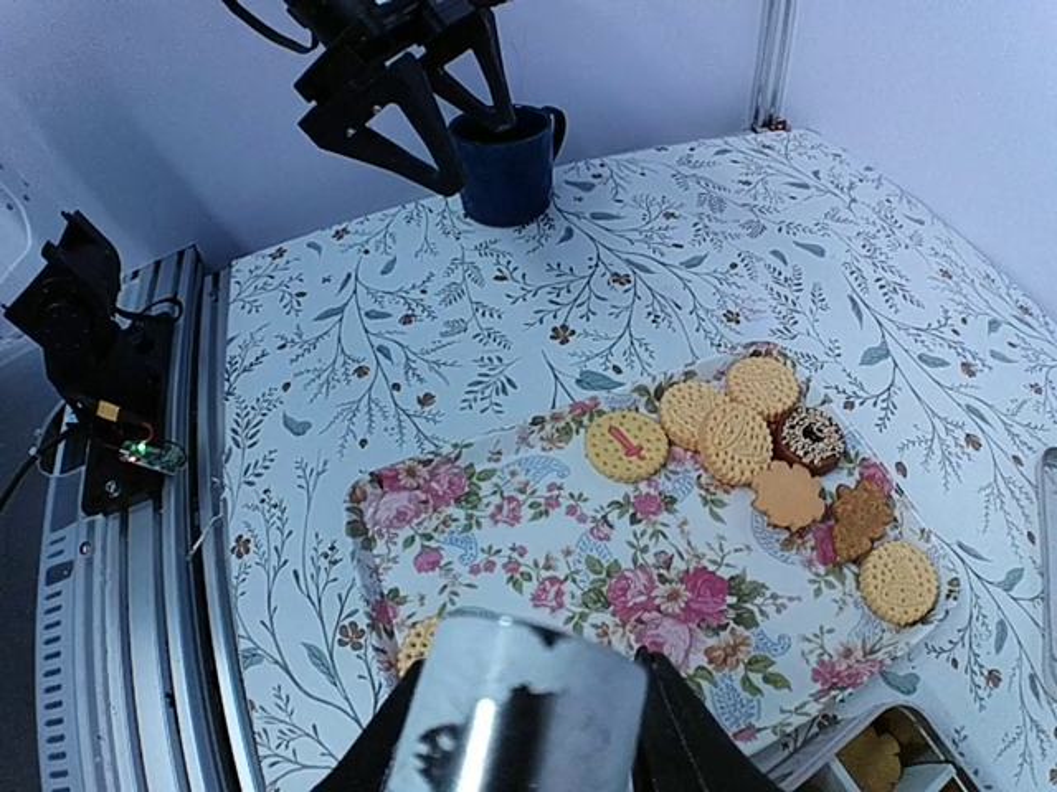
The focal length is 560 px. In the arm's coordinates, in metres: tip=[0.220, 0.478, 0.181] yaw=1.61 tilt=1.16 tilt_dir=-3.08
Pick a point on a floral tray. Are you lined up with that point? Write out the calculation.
Floral tray: at (504, 523)
Where the gripper would land if lowered vertically: (538, 680)
Error right in the picture ≈ -0.026 m
Error up in the picture ≈ 0.121 m
Picture right, in the arm's axes = (cos(yaw), sin(yaw)) = (cos(1.61), sin(1.61)) = (-0.039, 0.999)
Picture up, in the arm's axes = (-sin(yaw), cos(yaw)) = (-0.999, -0.039)
Move = error right × picture right + error up × picture up = -0.026 × (-0.039, 0.999) + 0.121 × (-0.999, -0.039) = (-0.120, -0.031) m
Goal = tip + move = (0.220, 0.478) + (-0.120, -0.031) = (0.100, 0.447) m
Length of the move = √((-0.120)² + (-0.031)²) = 0.124 m
Lined up (within 0.02 m)? 0.124 ≥ 0.02, so no
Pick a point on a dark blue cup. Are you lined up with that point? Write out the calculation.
Dark blue cup: at (507, 165)
Where the gripper would land if lowered vertically: (538, 680)
Error right in the picture ≈ -0.022 m
Error up in the picture ≈ 0.394 m
Picture right, in the arm's axes = (cos(yaw), sin(yaw)) = (cos(1.61), sin(1.61)) = (-0.039, 0.999)
Picture up, in the arm's axes = (-sin(yaw), cos(yaw)) = (-0.999, -0.039)
Move = error right × picture right + error up × picture up = -0.022 × (-0.039, 0.999) + 0.394 × (-0.999, -0.039) = (-0.393, -0.037) m
Goal = tip + move = (0.220, 0.478) + (-0.393, -0.037) = (-0.173, 0.441) m
Length of the move = √((-0.393)² + (-0.037)²) = 0.395 m
Lined up (within 0.02 m)? 0.395 ≥ 0.02, so no
